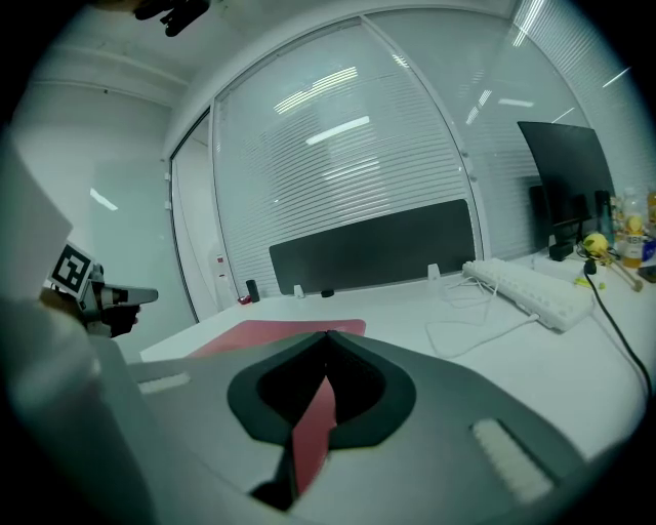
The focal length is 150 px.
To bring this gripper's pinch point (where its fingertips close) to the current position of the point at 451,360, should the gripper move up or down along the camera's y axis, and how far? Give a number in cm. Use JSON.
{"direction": "down", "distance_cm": 9.4}

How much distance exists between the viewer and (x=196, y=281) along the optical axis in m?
1.516

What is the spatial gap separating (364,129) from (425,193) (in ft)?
1.103

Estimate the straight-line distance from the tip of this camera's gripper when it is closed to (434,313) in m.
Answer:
0.311

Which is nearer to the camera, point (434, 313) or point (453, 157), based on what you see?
point (434, 313)

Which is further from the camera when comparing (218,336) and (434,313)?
(218,336)

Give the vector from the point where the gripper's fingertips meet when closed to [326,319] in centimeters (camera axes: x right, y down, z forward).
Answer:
(0.0, 11.5, 30.4)

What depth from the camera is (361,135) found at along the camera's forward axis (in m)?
0.497

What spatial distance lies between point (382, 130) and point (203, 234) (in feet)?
7.221

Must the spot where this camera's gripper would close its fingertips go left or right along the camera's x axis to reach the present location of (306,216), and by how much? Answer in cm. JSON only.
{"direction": "left", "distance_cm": 8.3}

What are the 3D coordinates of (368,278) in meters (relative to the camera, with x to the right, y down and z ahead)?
(0.144, 0.072, 0.552)

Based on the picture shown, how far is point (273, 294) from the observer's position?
76.4 centimetres

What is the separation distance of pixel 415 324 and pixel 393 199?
0.415 meters

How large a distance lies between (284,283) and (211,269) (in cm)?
170.4

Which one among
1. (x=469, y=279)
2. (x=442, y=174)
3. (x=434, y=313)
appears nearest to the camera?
(x=434, y=313)

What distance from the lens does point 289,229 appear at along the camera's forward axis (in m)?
0.666

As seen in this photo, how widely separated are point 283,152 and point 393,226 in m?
0.581

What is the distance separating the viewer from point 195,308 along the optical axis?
130.2 centimetres

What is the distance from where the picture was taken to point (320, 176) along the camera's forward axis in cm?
58.0

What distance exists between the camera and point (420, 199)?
473 millimetres

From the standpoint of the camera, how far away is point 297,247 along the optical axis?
2.054 ft

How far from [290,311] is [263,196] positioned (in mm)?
541

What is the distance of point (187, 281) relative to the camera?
49.26 inches

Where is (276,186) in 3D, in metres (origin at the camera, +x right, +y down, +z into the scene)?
(-0.241, -0.332, 0.654)

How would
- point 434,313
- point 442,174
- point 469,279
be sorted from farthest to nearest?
point 442,174 > point 469,279 > point 434,313

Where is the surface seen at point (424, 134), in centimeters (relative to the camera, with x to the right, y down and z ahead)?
(34.8, -44.9, 42.0)

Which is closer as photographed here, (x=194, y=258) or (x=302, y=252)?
(x=302, y=252)
